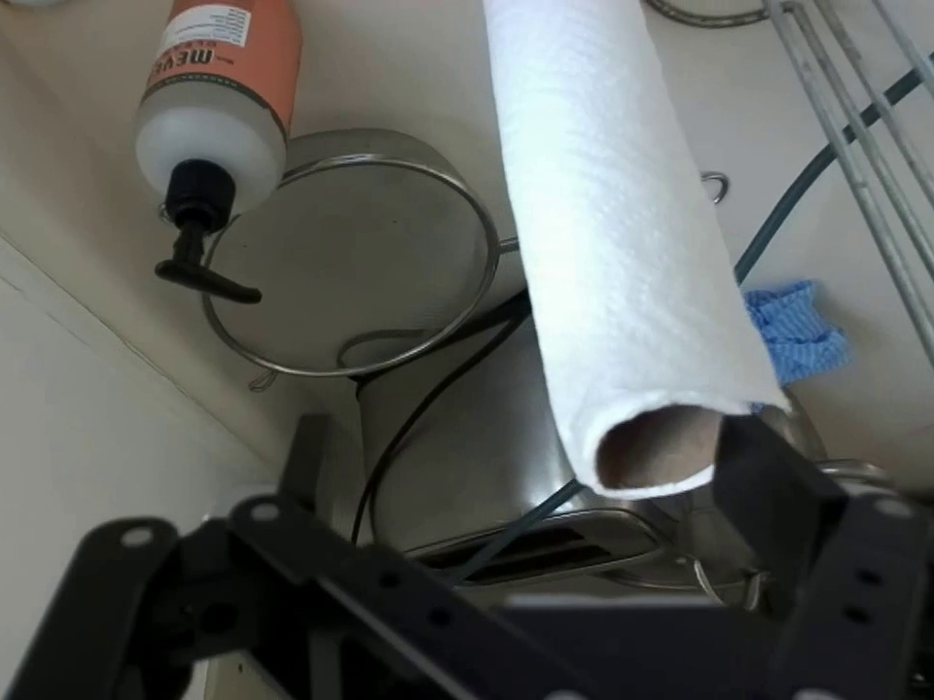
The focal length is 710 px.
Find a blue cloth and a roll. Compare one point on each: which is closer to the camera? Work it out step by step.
Blue cloth: at (798, 332), depth ≈ 53.1 cm
Roll: at (629, 243), depth ≈ 17.9 cm
Depths: 17.9 < 53.1
Closer: roll
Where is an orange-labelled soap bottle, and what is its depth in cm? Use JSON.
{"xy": [221, 87], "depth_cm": 28.9}
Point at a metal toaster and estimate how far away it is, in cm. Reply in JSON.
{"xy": [464, 426], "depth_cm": 52.7}
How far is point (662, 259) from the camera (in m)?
0.177
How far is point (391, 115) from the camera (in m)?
0.414
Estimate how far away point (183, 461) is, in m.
0.520
